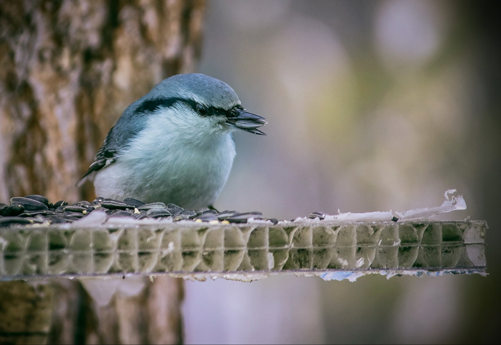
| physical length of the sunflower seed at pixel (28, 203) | 0.5 inches |
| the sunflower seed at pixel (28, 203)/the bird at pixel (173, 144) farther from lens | the bird |
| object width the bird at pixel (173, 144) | 1.9 inches |
